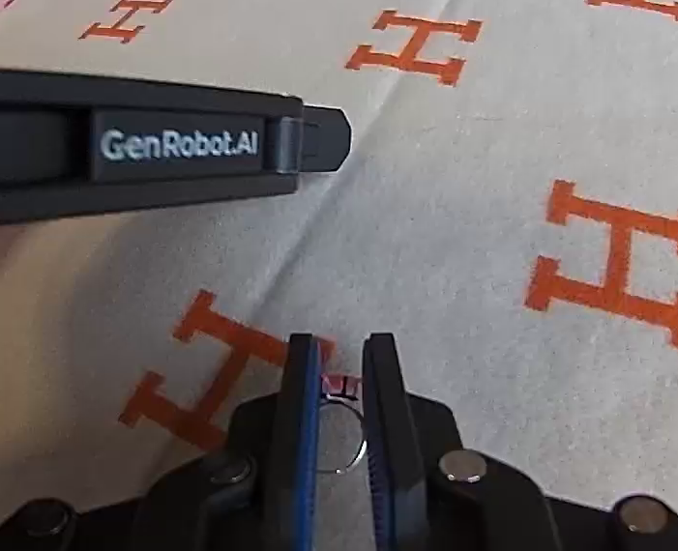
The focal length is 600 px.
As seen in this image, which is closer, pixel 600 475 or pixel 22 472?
pixel 600 475

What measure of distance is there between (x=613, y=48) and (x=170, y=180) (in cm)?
18.5

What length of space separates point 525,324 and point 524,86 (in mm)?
93

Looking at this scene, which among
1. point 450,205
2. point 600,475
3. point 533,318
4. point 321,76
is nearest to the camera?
point 600,475

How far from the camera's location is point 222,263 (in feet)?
0.568

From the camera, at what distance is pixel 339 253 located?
0.546 feet

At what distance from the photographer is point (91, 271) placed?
0.182 m

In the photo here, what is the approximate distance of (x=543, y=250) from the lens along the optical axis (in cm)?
15.2

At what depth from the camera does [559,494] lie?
0.116m

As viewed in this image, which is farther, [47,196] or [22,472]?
[22,472]

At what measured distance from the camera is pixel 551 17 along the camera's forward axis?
211 mm

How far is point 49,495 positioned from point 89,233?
9.2 centimetres

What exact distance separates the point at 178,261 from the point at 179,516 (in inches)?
4.48

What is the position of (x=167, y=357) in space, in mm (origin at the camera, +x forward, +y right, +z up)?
(158, -47, -23)

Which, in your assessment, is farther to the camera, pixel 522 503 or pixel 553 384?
pixel 553 384

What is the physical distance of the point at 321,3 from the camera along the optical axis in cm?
25.1

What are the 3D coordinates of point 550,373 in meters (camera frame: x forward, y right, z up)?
(0.133, 0.050, -0.024)

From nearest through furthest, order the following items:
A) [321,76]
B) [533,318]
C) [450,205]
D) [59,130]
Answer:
[59,130] < [533,318] < [450,205] < [321,76]

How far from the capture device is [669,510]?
69mm

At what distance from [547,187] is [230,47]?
0.155 metres

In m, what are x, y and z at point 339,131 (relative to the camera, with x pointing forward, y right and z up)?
(0.178, 0.000, 0.044)

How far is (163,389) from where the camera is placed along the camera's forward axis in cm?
15.2

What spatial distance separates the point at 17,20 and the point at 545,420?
0.393 m
